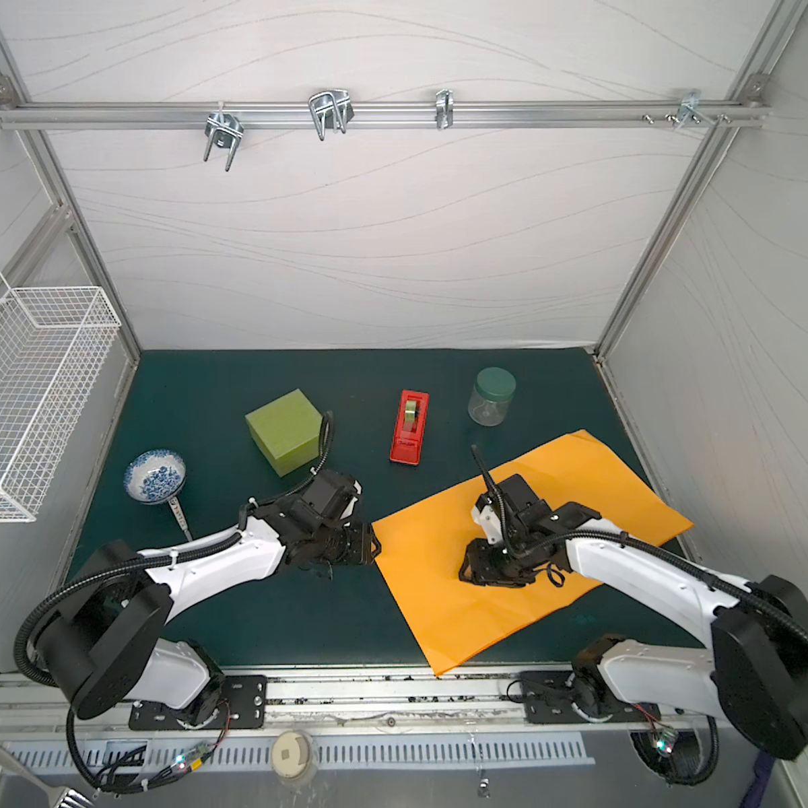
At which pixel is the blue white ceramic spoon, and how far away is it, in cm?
(153, 477), 99.8 cm
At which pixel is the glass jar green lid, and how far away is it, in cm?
(491, 391), 103.5 cm
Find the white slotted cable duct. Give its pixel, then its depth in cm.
(15, 753), 70.9 cm
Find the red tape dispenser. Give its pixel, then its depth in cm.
(408, 446), 98.8 cm
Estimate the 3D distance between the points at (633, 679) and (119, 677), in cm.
58.4
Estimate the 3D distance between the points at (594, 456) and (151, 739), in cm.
94.4
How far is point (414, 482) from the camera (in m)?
1.018
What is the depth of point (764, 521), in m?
0.794
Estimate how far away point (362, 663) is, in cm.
80.0
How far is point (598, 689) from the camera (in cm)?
65.5
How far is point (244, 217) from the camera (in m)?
0.998
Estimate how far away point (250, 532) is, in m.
0.592
